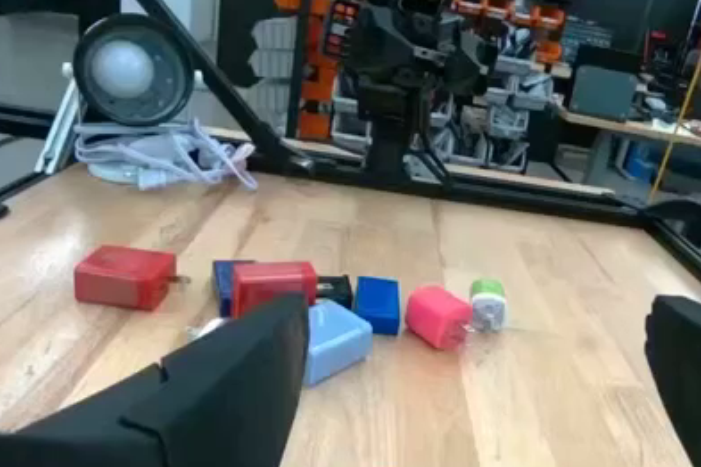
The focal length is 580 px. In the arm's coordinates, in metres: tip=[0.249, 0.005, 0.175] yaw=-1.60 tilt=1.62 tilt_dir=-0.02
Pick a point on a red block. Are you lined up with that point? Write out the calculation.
Red block: pixel (123, 275)
Going straight down, the gripper lands: below the image
Gap right in the image ~ -0.196 m
Gap up in the image ~ 0.273 m
Image right, in the arm's axes = (cos(yaw), sin(yaw)) = (cos(-1.60), sin(-1.60)) = (-0.029, -1.000)
Image up, in the arm's axes = (-sin(yaw), cos(yaw)) = (1.000, -0.029)
Move = gap right * image right + gap up * image up = -0.196 * (-0.029, -1.000) + 0.273 * (1.000, -0.029) = (0.279, 0.188) m
Target = tip + move = (0.249, 0.005) + (0.279, 0.188) = (0.528, 0.193) m
Length of the move = sqrt(0.279**2 + 0.188**2) = 0.336 m
Lined up (within 0.02 m)? 0.336 >= 0.02, so no
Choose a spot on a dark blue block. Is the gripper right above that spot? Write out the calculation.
Dark blue block: pixel (377, 291)
Going straight down, the gripper lands: below the image
Gap right in the image ~ -0.017 m
Gap up in the image ~ 0.325 m
Image right, in the arm's axes = (cos(yaw), sin(yaw)) = (cos(-1.60), sin(-1.60)) = (-0.029, -1.000)
Image up, in the arm's axes = (-sin(yaw), cos(yaw)) = (1.000, -0.029)
Move = gap right * image right + gap up * image up = -0.017 * (-0.029, -1.000) + 0.325 * (1.000, -0.029) = (0.325, 0.008) m
Target = tip + move = (0.249, 0.005) + (0.325, 0.008) = (0.574, 0.013) m
Length of the move = sqrt(0.325**2 + 0.008**2) = 0.325 m
Lined up (within 0.02 m)? 0.325 >= 0.02, so no
